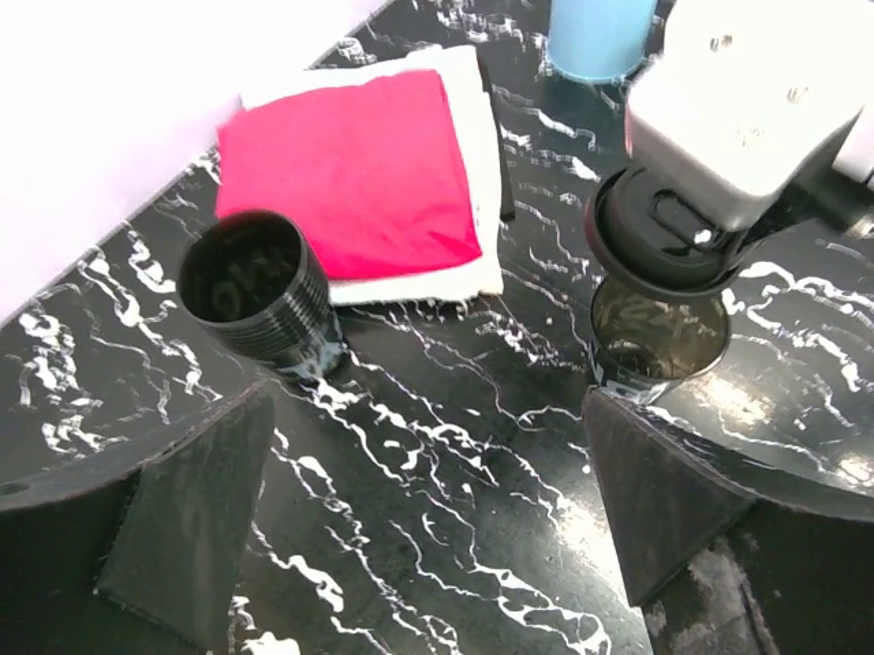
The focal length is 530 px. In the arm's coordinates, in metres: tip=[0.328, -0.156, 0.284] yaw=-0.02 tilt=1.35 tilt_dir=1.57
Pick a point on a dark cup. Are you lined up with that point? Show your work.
Dark cup: pixel (650, 344)
Where the gripper would land if lowered vertically: (475, 531)
Error right in the image ≈ 0.116 m
Error up in the image ≈ 0.095 m
Image right, in the arm's axes = (cos(yaw), sin(yaw)) = (cos(-0.02), sin(-0.02)) = (1.000, -0.020)
Image up, in the arm's axes = (-sin(yaw), cos(yaw)) = (0.020, 1.000)
Move = error right × image right + error up × image up = 0.116 × (1.000, -0.020) + 0.095 × (0.020, 1.000) = (0.118, 0.093) m
New position = tip + move = (0.328, -0.156) + (0.118, 0.093) = (0.446, -0.063) m
Distance to move = √(0.118² + 0.093²) = 0.150 m
Lined up (within 0.02 m)? 0.150 ≥ 0.02, so no
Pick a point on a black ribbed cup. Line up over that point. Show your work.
Black ribbed cup: pixel (253, 283)
Where the gripper would land if lowered vertically: (475, 531)
Error right in the image ≈ -0.159 m
Error up in the image ≈ 0.167 m
Image right, in the arm's axes = (cos(yaw), sin(yaw)) = (cos(-0.02), sin(-0.02)) = (1.000, -0.020)
Image up, in the arm's axes = (-sin(yaw), cos(yaw)) = (0.020, 1.000)
Move = error right × image right + error up × image up = -0.159 × (1.000, -0.020) + 0.167 × (0.020, 1.000) = (-0.156, 0.170) m
New position = tip + move = (0.328, -0.156) + (-0.156, 0.170) = (0.172, 0.014) m
Distance to move = √((-0.156)² + 0.170²) = 0.231 m
Already lined up (within 0.02 m)? 0.231 ≥ 0.02, so no
